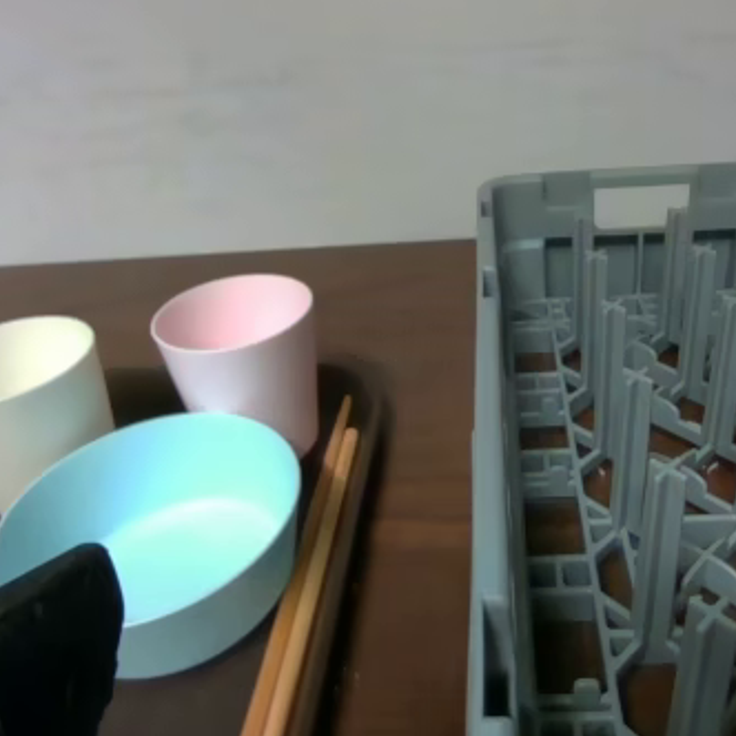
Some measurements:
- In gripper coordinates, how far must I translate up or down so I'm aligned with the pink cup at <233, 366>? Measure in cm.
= down by 7.3
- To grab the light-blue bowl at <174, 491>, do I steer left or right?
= left
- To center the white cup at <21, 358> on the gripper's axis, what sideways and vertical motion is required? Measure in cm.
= left by 21.6, down by 8.1
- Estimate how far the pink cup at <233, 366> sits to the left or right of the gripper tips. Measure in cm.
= left by 10.3
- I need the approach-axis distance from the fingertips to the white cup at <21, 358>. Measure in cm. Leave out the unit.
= 24.0
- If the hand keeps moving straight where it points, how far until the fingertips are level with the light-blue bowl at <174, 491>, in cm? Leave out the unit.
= 20.3
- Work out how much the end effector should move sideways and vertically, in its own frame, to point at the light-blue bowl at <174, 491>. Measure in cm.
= left by 13.5, down by 13.2
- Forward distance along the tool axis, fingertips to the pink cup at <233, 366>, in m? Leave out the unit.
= 0.215
